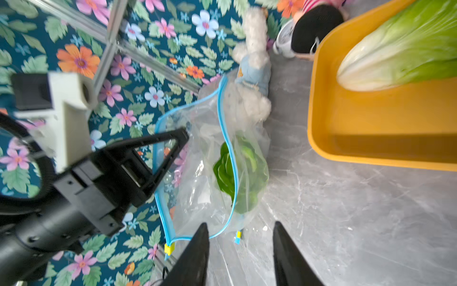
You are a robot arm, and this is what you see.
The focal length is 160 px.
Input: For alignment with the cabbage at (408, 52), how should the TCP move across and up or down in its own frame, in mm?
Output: Right by 228 mm; up by 91 mm.
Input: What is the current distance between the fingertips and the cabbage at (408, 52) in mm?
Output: 303 mm.
